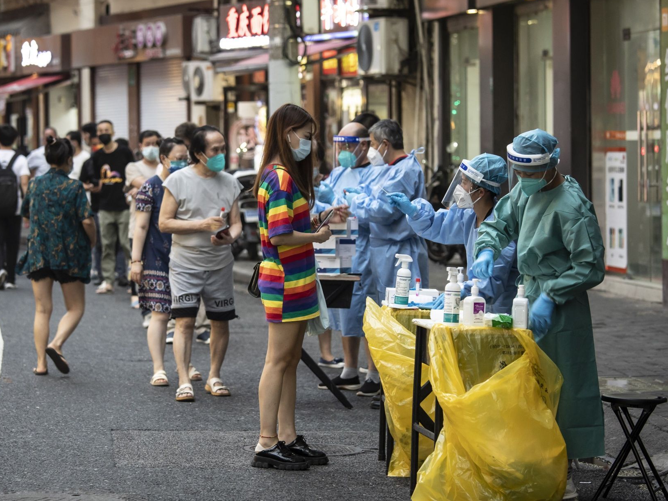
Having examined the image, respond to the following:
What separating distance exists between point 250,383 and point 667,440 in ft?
15.6

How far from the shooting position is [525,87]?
30.7m

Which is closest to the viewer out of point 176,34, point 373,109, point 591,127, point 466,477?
point 466,477

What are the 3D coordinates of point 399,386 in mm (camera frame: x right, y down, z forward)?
(322, 675, 11364)

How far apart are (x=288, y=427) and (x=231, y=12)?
3342 cm

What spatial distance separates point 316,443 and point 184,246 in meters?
2.89

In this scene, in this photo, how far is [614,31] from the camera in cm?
2590

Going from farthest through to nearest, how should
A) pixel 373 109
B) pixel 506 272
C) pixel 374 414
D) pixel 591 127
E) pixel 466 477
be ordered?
pixel 373 109, pixel 591 127, pixel 374 414, pixel 506 272, pixel 466 477

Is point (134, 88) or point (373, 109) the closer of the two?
point (373, 109)

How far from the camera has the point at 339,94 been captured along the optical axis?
40.6m

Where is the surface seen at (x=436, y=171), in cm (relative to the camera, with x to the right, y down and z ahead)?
(143, -109, 3185)

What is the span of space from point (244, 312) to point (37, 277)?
23.8ft

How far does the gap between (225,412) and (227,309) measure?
109cm

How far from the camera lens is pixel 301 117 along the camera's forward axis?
11806mm

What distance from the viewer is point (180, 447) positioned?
12.5m

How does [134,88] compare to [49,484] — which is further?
[134,88]

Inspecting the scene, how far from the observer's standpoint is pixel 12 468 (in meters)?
11.5

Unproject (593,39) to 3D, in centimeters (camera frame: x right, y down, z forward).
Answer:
(302, -246, 2672)

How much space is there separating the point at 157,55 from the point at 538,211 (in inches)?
1637

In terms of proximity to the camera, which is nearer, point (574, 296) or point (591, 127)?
point (574, 296)

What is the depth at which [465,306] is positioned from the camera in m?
10.3

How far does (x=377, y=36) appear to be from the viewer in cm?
3488

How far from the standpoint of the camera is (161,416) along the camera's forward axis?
14.1 metres
